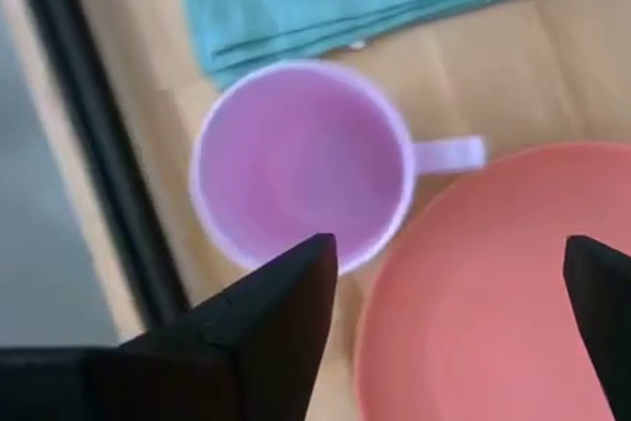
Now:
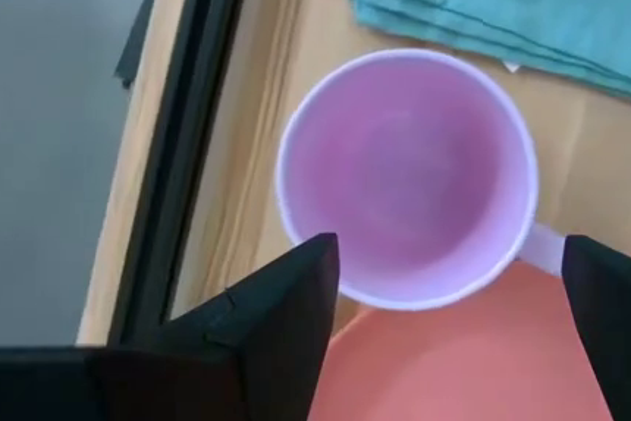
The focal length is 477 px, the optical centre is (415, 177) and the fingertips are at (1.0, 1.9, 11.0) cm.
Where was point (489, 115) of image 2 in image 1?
[345, 92]
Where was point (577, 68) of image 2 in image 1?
[406, 13]
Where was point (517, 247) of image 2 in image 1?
[413, 169]
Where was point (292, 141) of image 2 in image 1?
[204, 189]
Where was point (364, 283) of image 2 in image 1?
[347, 254]
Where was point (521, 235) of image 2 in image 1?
[410, 160]
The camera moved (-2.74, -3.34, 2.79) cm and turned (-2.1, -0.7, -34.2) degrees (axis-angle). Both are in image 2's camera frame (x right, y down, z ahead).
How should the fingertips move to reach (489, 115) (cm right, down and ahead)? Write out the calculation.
Match in image 1: (345, 92)
Lens distortion: small
Corrected for the turn = (345, 92) rotated by (2.1, 0.7, 34.2) degrees = (415, 52)
Shift in x = 415 - 489 = -74 px
Pixels from centre = 415 - 415 = 0 px
Depth = (focal length * move right - pixels from centre * move ahead) / shift = (477 * (-2.74) - 0 * 2.79) / (-74) = (-1306.98 - 0) / (-74) = -1306.98 / (-74) = 17.7 cm
Right of the camera = (x - centre x) * depth / focal length = (489 - 415) * 17.7 / 477 = 2.7 cm
Down from the camera = (y - centre y) * depth / focal length = (115 - 177) * 17.7 / 477 = -2.3 cm
Offset = (right, down, depth) - fingertips = (2.7, -2.3, 17.7) - (1.0, 1.9, 11.0) = (1.7, -4.2, 6.7) cm
Between the fingers? no
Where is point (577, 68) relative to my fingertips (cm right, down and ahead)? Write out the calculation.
Match in image 1: (406, 13)
Lens distortion: small
Corrected for the turn = (406, 13) rotated by (2.1, 0.7, 34.2) degrees = (512, 19)
Shift in x = 512 - 577 = -65 px
Pixels from centre = 512 - 415 = 97 px
Depth = (focal length * move right - pixels from centre * move ahead) / shift = (477 * (-2.74) - 97 * 2.79) / (-65) = (-1306.98 - 270.63) / (-65) = -1577.61 / (-65) = 24.3 cm
Right of the camera = (x - centre x) * depth / focal length = (577 - 415) * 24.3 / 477 = 8.3 cm
Down from the camera = (y - centre y) * depth / focal length = (68 - 177) * 24.3 / 477 = -5.6 cm
Offset = (right, down, depth) - fingertips = (8.3, -5.6, 24.3) - (1.0, 1.9, 11.0) = (7.3, -7.5, 13.3) cm
Between the fingers? no
